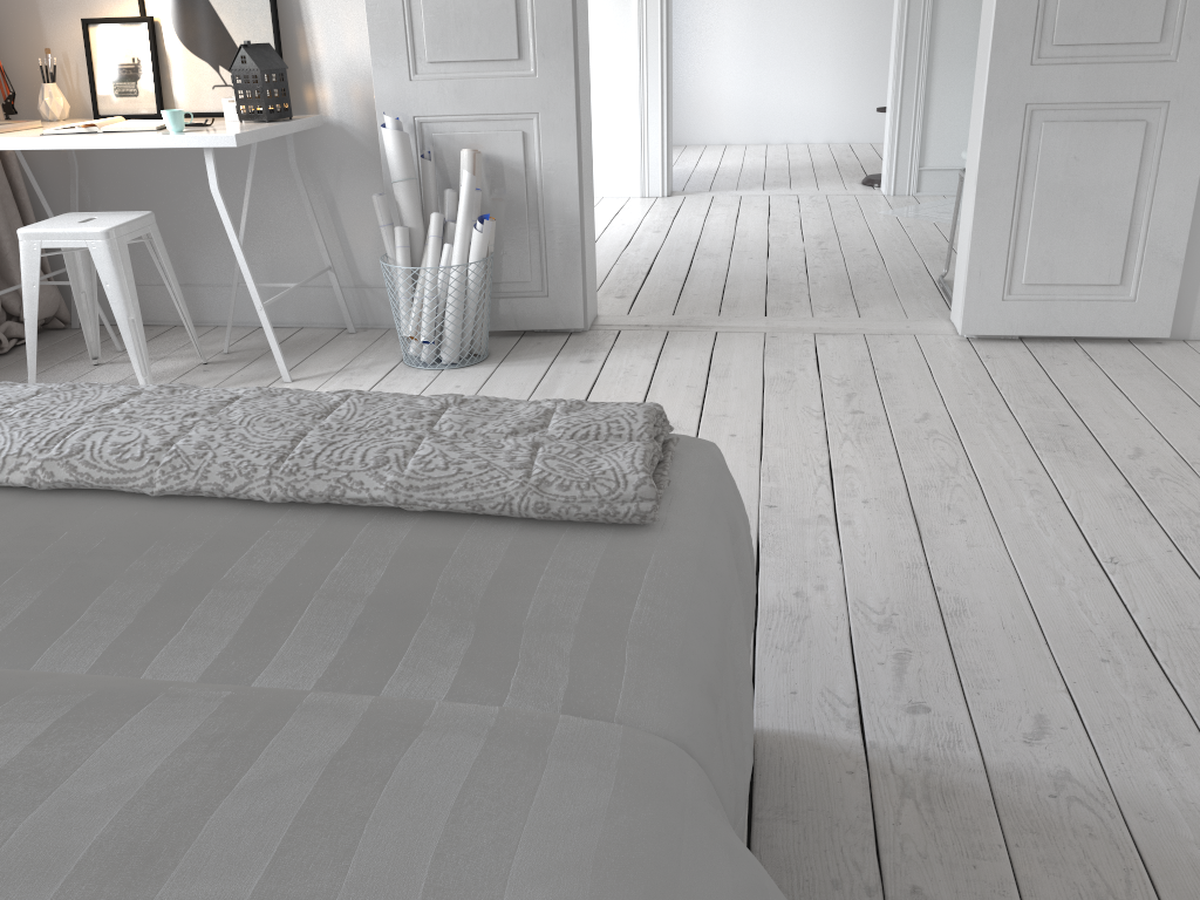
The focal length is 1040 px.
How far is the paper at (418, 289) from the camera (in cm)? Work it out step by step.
Edges: (424, 245), (415, 344)
Physical span ≈ 33.3 cm
Apparent span = √((424 - 415)² + (344 - 245)²) = 99 px
Distance from the camera = focal length × physical span / apparent span = 1040 × 33.3 / 99 = 349.8 cm
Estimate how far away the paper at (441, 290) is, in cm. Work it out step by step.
Edges: (444, 245), (429, 365)
Physical span ≈ 40.5 cm
Apparent span = √((444 - 429)² + (365 - 245)²) = 121 px
Distance from the camera = focal length × physical span / apparent span = 1040 × 40.5 / 121 = 348.1 cm
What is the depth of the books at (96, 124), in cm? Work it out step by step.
Edges: (43, 129), (165, 125)
Physical span ≈ 38.8 cm
Apparent span = √((165 - 43)² + (129 - 125)²) = 122 px
Distance from the camera = focal length × physical span / apparent span = 1040 × 38.8 / 122 = 330.8 cm
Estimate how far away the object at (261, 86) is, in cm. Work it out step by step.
Edges: (261, 43), (261, 121)
Physical span ≈ 25.5 cm
Apparent span = 121 - 43 = 78 px
Distance from the camera = focal length × physical span / apparent span = 1040 × 25.5 / 78 = 340.0 cm
